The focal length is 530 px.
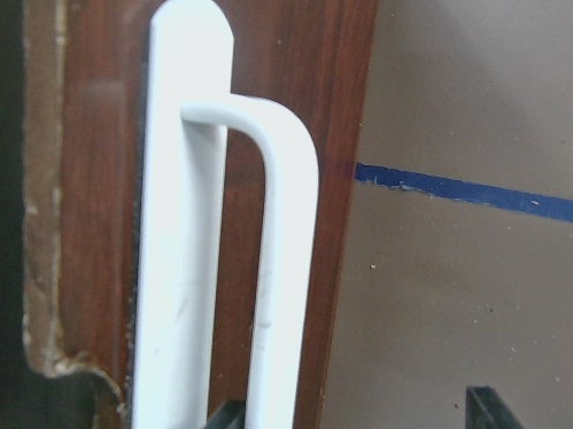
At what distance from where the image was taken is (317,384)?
0.281m

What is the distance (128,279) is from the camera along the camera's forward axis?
0.412 feet

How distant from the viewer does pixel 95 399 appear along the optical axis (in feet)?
0.424

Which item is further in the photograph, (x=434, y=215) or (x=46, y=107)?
(x=434, y=215)

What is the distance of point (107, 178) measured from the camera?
11.7 centimetres

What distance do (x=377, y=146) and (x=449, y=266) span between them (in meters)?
0.071

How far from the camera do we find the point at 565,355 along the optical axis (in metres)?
0.236

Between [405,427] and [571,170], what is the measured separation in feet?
0.508

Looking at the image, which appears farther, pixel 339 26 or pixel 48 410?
pixel 339 26

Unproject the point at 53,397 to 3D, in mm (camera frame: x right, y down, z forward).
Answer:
(-52, 41, 121)

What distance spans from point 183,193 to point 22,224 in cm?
3.5

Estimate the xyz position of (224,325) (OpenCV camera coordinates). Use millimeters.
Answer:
(-20, 35, 170)

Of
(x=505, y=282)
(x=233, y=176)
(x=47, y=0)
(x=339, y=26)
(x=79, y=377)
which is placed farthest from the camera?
(x=505, y=282)

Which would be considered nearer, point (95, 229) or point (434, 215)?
point (95, 229)

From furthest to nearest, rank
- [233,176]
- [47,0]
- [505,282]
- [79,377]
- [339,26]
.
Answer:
[505,282], [339,26], [233,176], [79,377], [47,0]

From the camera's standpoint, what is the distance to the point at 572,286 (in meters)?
0.232

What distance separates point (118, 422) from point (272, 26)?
12.3 cm

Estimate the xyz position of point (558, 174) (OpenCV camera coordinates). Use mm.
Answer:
(120, -18, 230)

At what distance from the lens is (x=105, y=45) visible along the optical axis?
111 millimetres

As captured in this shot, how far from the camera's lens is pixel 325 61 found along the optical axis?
0.217 metres

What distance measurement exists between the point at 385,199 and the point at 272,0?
0.434ft

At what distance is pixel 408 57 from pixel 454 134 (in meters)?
0.044

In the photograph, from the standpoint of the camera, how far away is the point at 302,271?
0.121 meters
